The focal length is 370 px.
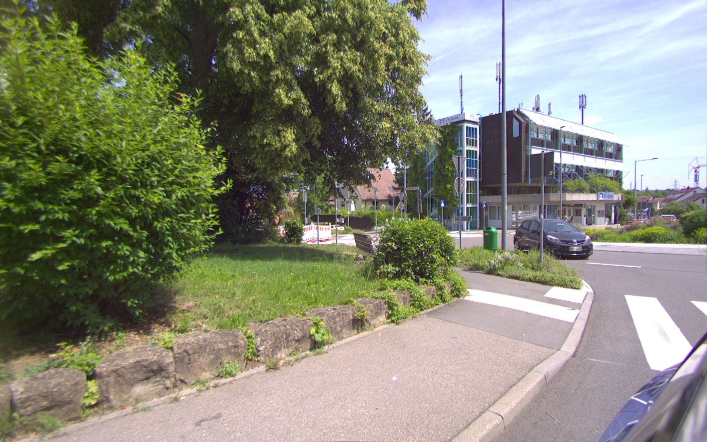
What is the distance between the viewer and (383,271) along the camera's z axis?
660 centimetres

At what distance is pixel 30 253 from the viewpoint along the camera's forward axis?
269cm

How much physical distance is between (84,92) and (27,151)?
2.46 feet

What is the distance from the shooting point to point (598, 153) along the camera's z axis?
52.5 meters

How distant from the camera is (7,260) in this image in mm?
2823

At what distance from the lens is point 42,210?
2748 millimetres

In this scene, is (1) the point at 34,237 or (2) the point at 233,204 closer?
(1) the point at 34,237

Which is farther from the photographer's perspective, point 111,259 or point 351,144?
point 351,144

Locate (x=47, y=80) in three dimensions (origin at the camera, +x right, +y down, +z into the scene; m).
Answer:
(-2.28, -0.99, 2.76)

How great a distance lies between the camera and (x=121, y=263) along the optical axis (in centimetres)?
316

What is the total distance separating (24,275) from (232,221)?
12.8 m

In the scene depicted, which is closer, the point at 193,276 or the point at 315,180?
the point at 193,276

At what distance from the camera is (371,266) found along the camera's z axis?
632 centimetres

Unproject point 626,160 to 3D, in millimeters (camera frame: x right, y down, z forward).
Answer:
(44439, -8617, 58536)

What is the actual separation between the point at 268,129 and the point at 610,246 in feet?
59.2

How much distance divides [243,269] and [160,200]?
112 inches

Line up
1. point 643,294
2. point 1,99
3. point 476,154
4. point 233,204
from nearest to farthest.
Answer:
point 1,99 < point 643,294 < point 233,204 < point 476,154

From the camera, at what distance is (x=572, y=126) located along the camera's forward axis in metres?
47.8

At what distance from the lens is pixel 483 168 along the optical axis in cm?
4592

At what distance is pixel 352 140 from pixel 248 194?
917 cm

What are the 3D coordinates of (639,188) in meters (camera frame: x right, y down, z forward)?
(49.59, -4.74, 62.26)

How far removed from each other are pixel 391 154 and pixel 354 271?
2.89 meters

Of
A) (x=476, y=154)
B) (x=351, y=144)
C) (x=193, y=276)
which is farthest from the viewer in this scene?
(x=476, y=154)
